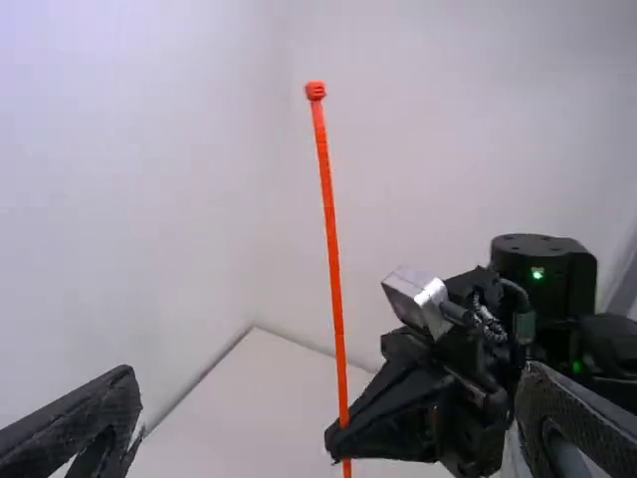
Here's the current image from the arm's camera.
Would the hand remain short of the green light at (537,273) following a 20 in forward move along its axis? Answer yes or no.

No

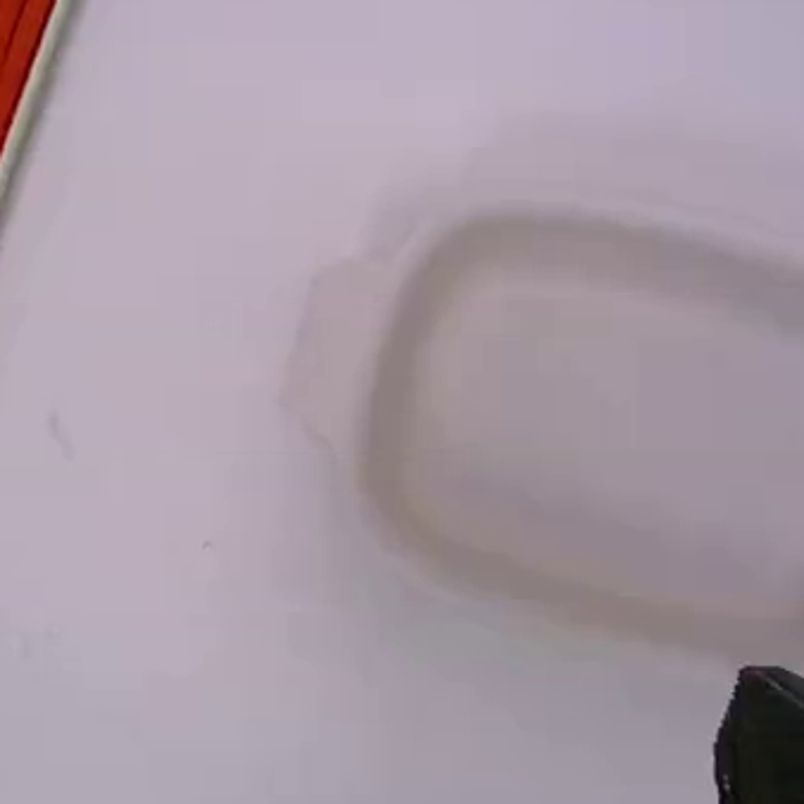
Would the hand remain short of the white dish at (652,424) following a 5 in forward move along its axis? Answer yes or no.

Yes

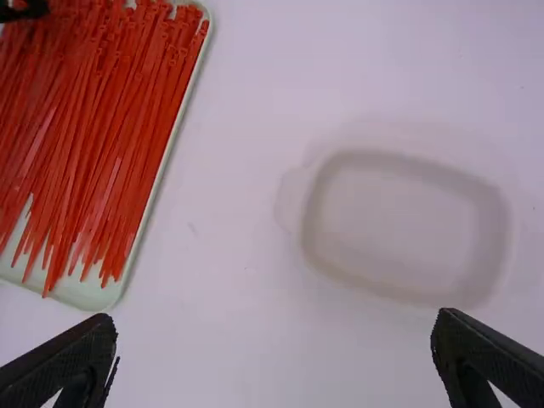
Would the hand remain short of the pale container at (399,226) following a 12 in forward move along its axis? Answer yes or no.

No

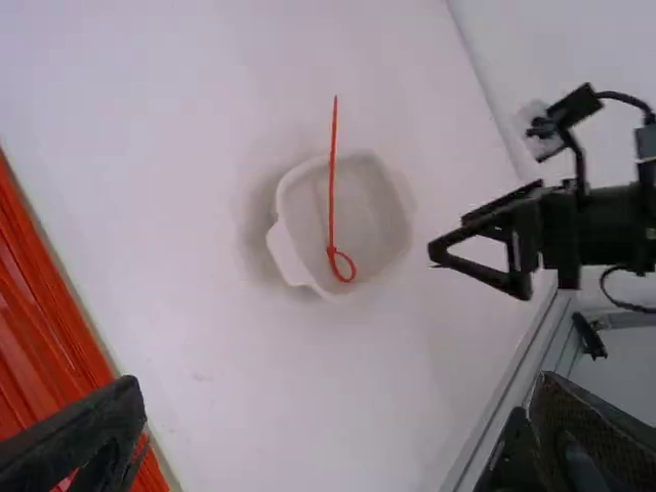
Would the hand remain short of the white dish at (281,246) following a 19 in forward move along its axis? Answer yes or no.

No

